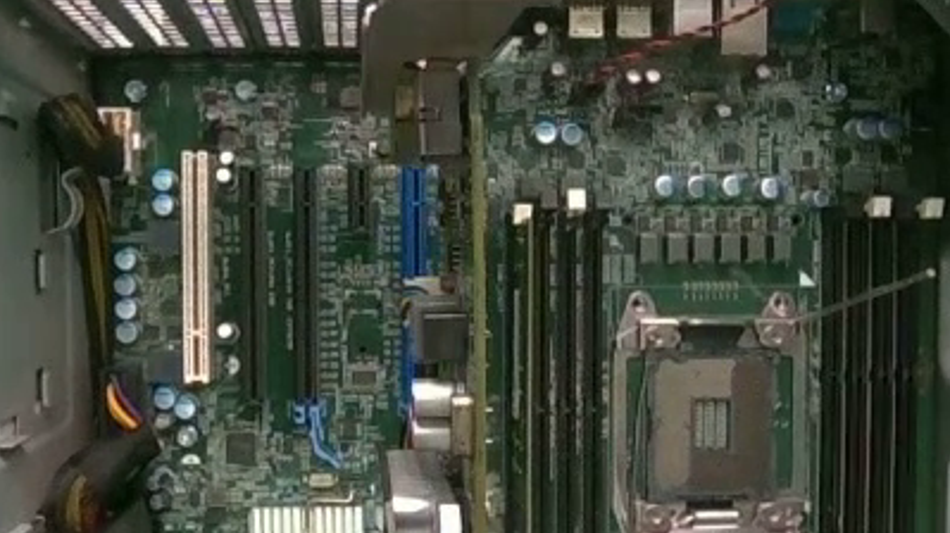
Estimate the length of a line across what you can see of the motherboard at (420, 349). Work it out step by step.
True span ≈ 31.8 cm
Edge pixels: (117, 349), (932, 349)
Span in the image = 932 − 117 = 815 px
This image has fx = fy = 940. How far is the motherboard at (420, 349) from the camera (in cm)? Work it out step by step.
Distance from the camera = focal length × true span / span in the image = 940 × 31.8 / 815 = 36.7 cm
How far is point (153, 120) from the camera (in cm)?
35.6
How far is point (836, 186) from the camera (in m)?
0.364
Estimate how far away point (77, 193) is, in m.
0.311
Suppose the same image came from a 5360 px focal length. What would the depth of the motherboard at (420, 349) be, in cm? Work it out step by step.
Distance from the camera = focal length × true span / span in the image = 5360 × 31.8 / 815 = 209.1 cm
